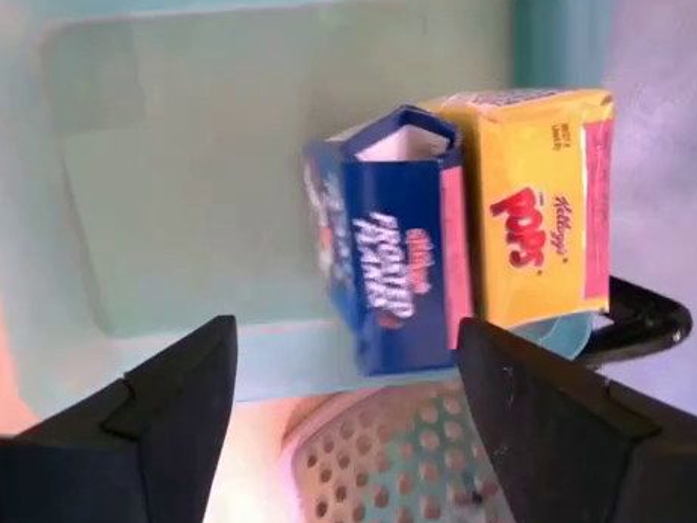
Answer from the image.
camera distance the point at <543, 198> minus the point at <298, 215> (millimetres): -115
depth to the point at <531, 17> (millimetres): 252
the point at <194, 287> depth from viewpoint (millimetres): 263
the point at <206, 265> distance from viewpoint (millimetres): 261
